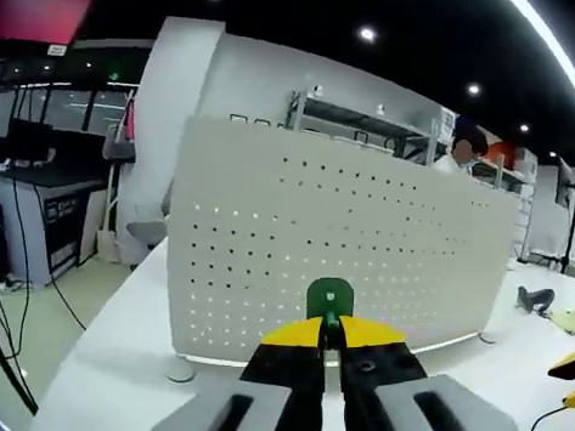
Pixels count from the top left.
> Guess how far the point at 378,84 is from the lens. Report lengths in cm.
280.0 centimetres
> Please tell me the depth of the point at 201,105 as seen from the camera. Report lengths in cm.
247.3 centimetres
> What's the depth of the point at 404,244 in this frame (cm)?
38.0 centimetres
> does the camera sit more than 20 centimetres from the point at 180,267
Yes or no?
yes
